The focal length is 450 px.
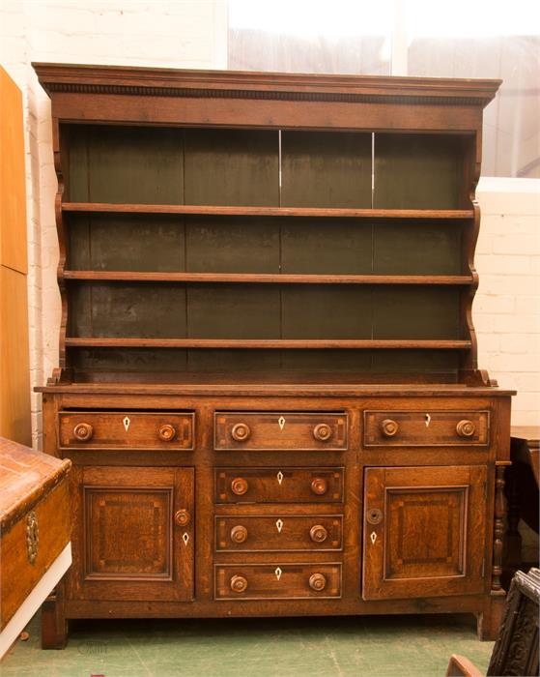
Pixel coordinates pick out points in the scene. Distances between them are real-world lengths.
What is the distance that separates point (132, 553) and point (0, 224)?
142cm

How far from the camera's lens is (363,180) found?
2160mm

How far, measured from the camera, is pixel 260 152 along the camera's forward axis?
6.98ft

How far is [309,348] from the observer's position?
207cm

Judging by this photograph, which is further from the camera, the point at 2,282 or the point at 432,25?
the point at 432,25

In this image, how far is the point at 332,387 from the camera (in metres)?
1.79

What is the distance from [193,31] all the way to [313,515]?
230 centimetres

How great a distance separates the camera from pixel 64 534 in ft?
3.59

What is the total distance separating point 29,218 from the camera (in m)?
2.10

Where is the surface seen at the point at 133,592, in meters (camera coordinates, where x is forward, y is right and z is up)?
(1.70, -0.52, -0.96)

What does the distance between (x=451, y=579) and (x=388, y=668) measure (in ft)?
1.32

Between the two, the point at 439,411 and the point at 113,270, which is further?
the point at 113,270

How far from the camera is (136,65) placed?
85.9 inches

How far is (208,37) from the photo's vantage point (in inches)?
86.2

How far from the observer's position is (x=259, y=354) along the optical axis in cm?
214

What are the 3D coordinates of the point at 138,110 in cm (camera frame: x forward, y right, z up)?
(187, -55, 96)

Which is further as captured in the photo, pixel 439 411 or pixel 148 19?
pixel 148 19

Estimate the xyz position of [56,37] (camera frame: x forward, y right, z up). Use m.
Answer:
(2.14, -1.03, 1.45)

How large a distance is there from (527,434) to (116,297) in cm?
197

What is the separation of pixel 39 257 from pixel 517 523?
2.61 metres

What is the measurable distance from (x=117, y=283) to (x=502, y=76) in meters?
2.34
